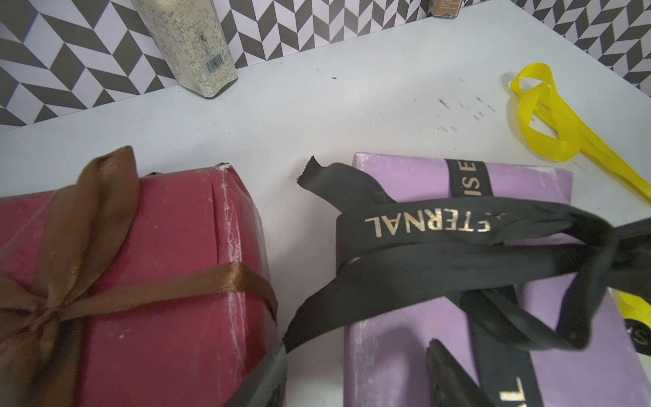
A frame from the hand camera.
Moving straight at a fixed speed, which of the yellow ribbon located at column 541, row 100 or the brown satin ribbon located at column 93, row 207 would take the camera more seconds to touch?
The yellow ribbon.
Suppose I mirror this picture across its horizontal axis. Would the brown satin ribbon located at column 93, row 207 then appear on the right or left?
Left.
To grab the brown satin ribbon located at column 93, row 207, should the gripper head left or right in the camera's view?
Left.
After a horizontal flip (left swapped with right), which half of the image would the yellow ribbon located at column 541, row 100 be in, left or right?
Left.
